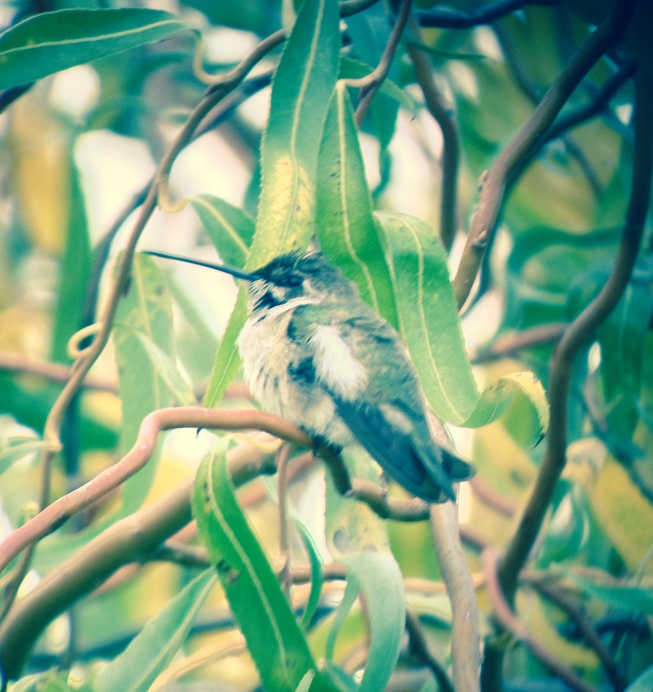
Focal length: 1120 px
Question: What is the distance between the camera and the green leaf near (140, 362)?
Answer: around 23.5 centimeters

Question: Compared with the thin twig near (448, 136), is the dark green leaf near (350, 209) farther from the camera?
Answer: nope

Question: Depth ordering question: the hummingbird near (338, 369) in front of pixel (248, 2) relative to the camera?
Answer: yep

Question: Camera-wise, pixel (616, 330) or pixel (10, 59), which is closer?
Answer: pixel (10, 59)

Question: Tell me how far into the scene pixel (8, 371) sits, measured from the camera.
Answer: around 27.9 centimeters

